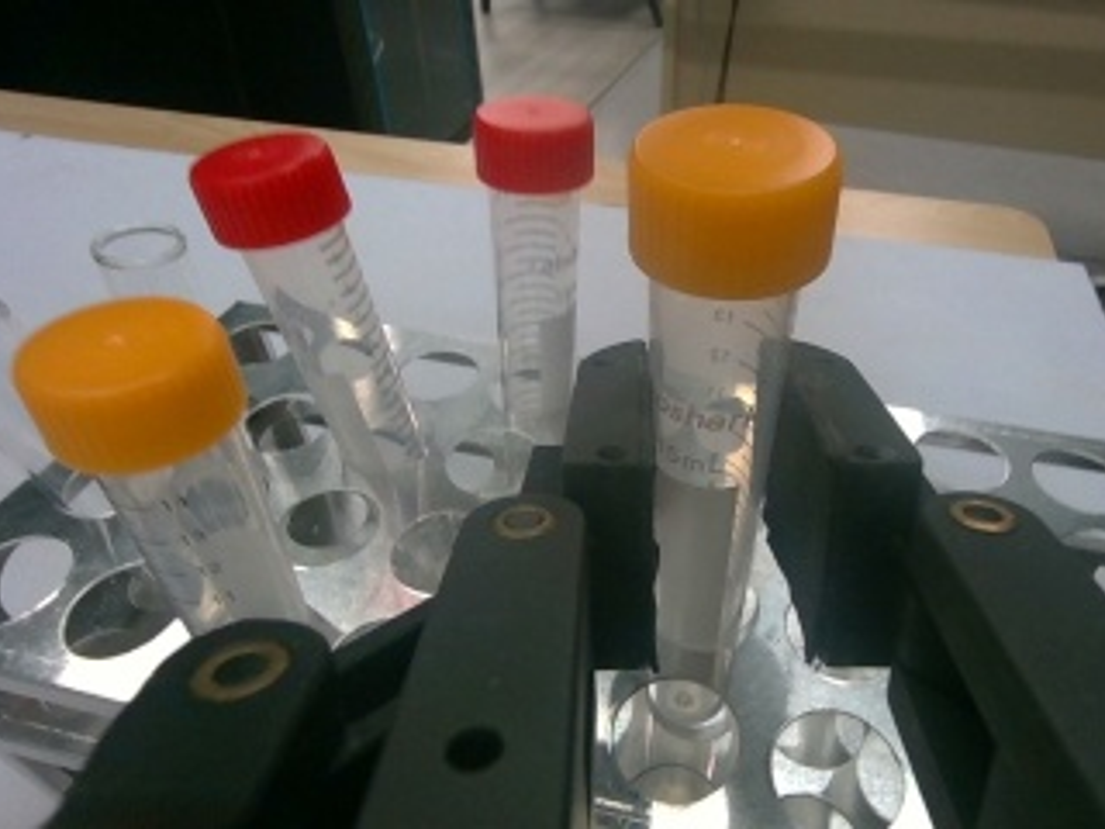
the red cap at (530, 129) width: 2.0 centimetres
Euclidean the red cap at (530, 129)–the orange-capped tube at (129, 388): 7.3 centimetres
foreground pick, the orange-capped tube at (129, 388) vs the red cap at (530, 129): the orange-capped tube
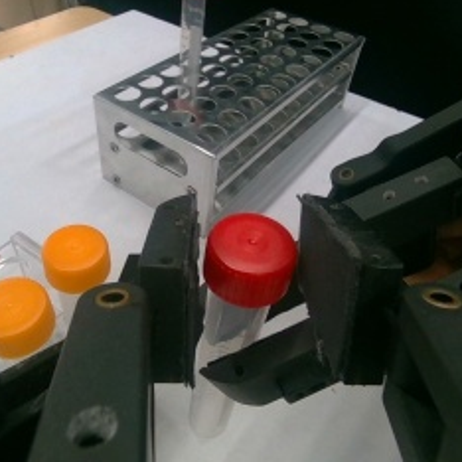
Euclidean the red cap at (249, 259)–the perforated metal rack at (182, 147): 18.1 centimetres
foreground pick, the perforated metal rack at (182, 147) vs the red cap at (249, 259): the red cap
